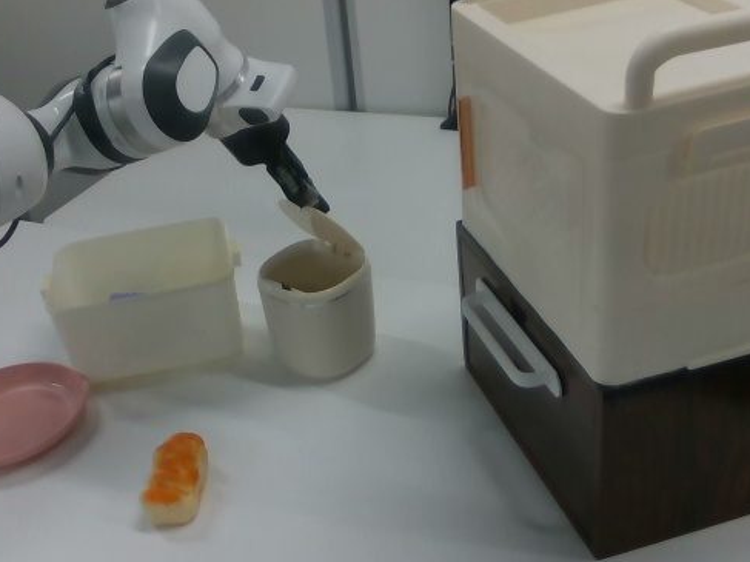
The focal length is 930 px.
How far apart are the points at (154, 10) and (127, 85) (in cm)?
8.4
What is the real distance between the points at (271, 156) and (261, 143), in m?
0.021
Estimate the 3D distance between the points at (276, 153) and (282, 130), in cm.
2.7
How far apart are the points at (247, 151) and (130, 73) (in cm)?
19.1
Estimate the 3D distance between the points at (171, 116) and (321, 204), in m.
0.291
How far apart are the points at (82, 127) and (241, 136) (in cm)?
18.0
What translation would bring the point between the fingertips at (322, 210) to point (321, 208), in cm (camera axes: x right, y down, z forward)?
-0.2, 0.0, -1.6
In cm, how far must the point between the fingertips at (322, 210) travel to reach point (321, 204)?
2.3
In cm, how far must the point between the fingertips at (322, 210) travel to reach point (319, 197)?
2.4
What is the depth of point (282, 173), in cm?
106.7
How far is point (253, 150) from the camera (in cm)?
104.3
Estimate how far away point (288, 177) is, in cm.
106.5
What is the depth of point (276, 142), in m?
1.049
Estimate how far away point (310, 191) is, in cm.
108.8
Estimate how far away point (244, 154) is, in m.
1.050
